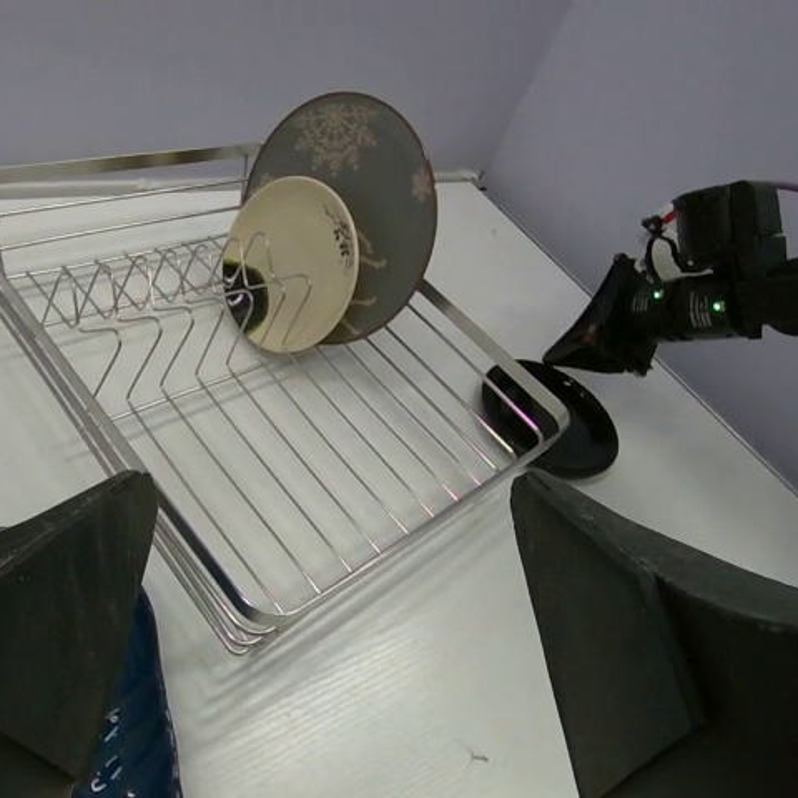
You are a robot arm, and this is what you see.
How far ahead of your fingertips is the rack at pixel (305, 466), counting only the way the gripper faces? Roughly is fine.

21 centimeters

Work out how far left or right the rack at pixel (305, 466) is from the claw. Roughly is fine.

4 centimeters left

